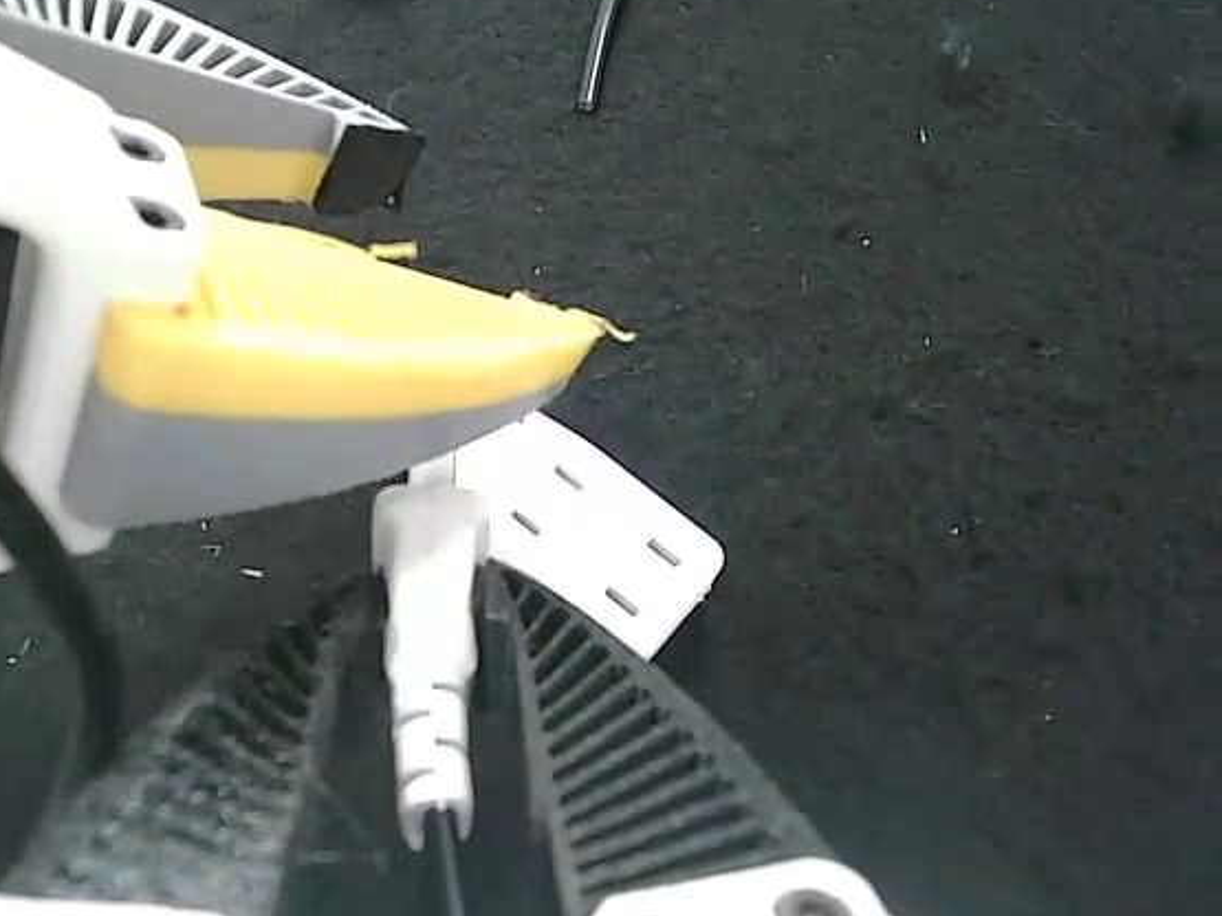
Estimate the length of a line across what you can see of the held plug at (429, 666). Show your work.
Actual size ≈ 1.1 cm
Opposite edges: (384, 666), (476, 666)
Size in pixels = 476 − 384 = 92 px
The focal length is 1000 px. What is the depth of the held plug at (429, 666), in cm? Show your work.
Depth = focal length × actual size / size in pixels = 1000 × 1.1 / 92 = 12.0 cm
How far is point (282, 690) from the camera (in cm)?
10.4
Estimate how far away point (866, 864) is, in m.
0.167
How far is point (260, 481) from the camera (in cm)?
10.4
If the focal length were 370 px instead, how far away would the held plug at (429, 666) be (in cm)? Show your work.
Depth = focal length × actual size / size in pixels = 370 × 1.1 / 92 = 4.4 cm
